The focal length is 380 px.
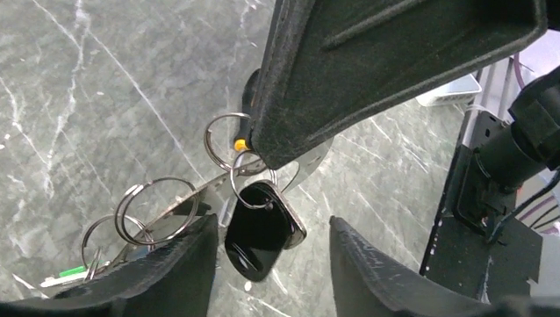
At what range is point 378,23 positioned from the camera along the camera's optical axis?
0.094 metres

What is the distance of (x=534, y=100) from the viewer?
0.369m

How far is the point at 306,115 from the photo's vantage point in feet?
0.343

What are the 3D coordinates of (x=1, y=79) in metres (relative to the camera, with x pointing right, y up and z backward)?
(-0.246, 0.070, -0.341)

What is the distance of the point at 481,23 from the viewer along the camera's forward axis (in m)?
0.101

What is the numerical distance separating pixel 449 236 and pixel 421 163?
92mm

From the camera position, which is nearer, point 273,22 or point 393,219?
point 273,22

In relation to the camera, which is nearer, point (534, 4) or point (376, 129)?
point (534, 4)

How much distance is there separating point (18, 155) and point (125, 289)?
11.55 inches

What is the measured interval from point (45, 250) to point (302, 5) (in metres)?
0.274

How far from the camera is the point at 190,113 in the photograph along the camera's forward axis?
38.0cm

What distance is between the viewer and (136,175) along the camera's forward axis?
12.88 inches

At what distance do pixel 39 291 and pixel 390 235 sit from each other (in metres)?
0.297

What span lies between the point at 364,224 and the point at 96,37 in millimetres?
333

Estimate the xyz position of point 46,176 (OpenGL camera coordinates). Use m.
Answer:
(-0.185, -0.015, -0.304)

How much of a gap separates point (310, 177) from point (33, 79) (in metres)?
0.271

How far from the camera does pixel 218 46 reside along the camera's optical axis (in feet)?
1.469

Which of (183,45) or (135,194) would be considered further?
(183,45)

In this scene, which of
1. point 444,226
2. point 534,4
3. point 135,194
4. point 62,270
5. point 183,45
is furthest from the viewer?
point 183,45

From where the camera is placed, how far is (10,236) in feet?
0.891

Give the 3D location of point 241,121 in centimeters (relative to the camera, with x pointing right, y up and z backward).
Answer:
(-3.9, 3.7, -39.2)

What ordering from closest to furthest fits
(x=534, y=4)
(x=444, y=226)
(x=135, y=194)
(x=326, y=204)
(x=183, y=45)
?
1. (x=534, y=4)
2. (x=135, y=194)
3. (x=326, y=204)
4. (x=444, y=226)
5. (x=183, y=45)

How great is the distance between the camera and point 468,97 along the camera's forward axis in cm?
52.7
